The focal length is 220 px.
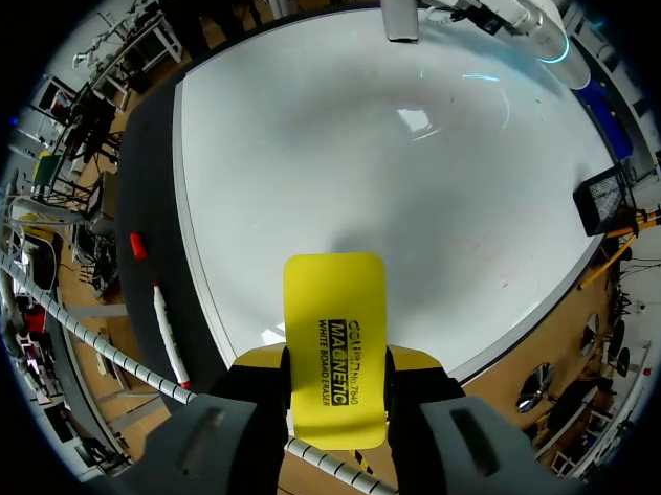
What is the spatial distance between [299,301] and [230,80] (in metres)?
0.331

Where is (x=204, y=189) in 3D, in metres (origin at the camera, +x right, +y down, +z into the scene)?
(-0.136, -0.063, 0.205)

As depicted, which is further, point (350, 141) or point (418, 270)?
point (350, 141)

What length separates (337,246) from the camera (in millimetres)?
183

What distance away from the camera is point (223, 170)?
20.6cm

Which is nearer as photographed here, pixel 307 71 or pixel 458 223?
pixel 458 223

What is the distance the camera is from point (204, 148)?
0.215 m

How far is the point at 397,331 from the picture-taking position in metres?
0.169

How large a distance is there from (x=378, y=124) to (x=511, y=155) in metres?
0.164

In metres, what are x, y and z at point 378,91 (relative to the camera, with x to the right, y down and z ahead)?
(0.053, -0.177, 0.201)

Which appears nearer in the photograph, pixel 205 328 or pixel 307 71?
pixel 205 328

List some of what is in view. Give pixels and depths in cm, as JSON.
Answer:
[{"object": "eraser", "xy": [334, 311], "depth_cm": 9.4}]

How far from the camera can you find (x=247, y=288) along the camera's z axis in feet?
0.610

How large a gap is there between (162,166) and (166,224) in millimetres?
93

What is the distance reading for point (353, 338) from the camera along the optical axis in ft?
0.299

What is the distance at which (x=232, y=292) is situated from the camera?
0.187 meters

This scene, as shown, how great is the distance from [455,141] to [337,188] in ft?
0.447

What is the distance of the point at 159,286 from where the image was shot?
0.672 ft
